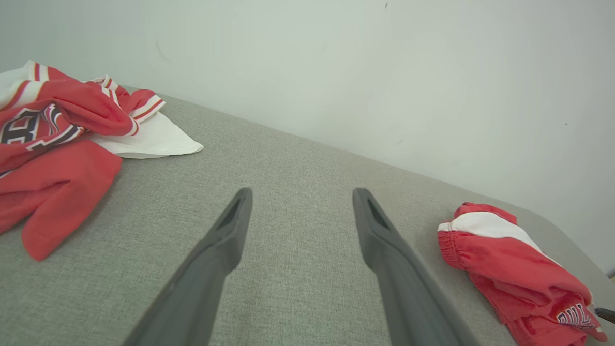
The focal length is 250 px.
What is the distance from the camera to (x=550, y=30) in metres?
0.494

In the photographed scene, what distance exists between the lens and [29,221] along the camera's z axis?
0.505 feet

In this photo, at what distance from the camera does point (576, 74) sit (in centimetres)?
54.7

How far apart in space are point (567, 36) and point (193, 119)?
741mm

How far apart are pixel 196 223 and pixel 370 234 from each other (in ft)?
0.589

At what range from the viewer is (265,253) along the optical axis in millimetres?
217

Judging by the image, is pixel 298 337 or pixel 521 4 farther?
pixel 521 4

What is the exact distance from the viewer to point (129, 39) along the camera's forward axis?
464 mm

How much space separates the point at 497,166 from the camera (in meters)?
0.680

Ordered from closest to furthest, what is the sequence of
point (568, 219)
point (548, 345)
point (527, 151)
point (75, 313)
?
1. point (75, 313)
2. point (548, 345)
3. point (527, 151)
4. point (568, 219)

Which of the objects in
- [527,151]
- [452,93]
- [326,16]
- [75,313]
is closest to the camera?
[75,313]

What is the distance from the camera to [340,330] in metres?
0.192

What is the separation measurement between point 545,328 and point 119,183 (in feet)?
1.398

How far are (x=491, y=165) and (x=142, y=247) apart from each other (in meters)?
0.788

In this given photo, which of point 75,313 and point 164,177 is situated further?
point 164,177

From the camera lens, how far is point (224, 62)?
0.498 meters

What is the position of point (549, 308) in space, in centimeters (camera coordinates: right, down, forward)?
(23.9, 13.5, 24.7)

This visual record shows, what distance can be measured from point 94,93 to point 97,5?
0.366 metres

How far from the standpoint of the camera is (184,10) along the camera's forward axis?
444mm

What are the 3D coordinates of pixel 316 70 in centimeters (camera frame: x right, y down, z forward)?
(1.8, -20.9, 51.7)

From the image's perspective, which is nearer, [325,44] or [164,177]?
[164,177]

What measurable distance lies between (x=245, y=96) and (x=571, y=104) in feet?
2.494

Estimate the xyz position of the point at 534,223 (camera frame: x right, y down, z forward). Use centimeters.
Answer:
(47.5, 10.6, 53.1)
